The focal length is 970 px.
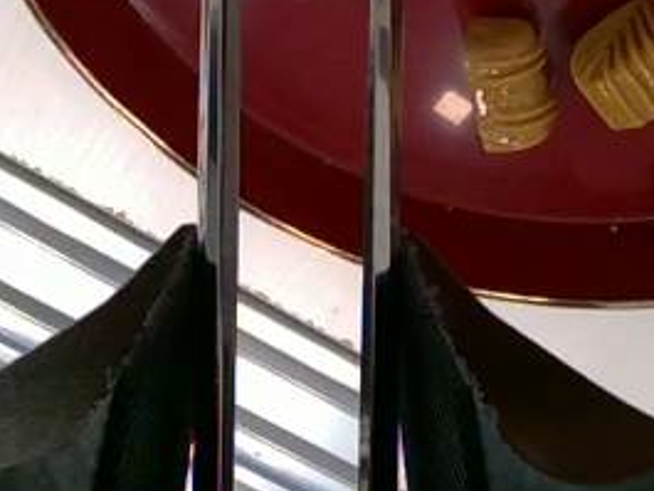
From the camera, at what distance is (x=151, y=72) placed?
9.44 inches

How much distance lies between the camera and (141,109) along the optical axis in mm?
235

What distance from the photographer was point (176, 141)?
0.786 ft

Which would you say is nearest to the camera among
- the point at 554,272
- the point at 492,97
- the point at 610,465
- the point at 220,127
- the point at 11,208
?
the point at 610,465

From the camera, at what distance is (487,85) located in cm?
22.5

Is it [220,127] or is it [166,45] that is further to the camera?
[166,45]

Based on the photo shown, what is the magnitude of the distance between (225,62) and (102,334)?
55mm

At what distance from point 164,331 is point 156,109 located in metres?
0.14

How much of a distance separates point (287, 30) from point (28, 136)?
8.5 cm

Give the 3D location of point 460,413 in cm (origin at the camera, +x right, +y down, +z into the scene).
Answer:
(1.1, 1.3, 8.1)

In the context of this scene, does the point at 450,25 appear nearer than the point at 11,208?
Yes

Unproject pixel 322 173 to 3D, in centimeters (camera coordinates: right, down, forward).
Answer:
(-0.1, -2.0, 26.0)

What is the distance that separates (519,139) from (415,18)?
0.128 ft

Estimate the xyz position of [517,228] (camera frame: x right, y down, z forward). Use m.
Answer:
(0.052, -0.005, 0.267)

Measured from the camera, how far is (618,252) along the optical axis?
26.2cm

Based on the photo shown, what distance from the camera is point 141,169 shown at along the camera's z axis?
0.28 metres

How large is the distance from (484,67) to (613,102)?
30 mm

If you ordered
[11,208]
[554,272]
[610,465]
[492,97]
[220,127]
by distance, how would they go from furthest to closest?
1. [11,208]
2. [554,272]
3. [492,97]
4. [220,127]
5. [610,465]

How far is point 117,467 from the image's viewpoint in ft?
0.25

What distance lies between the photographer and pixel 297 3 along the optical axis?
23.6cm

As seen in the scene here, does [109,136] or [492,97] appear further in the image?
[109,136]

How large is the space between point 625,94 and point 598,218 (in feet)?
0.19

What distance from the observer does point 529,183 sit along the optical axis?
262mm
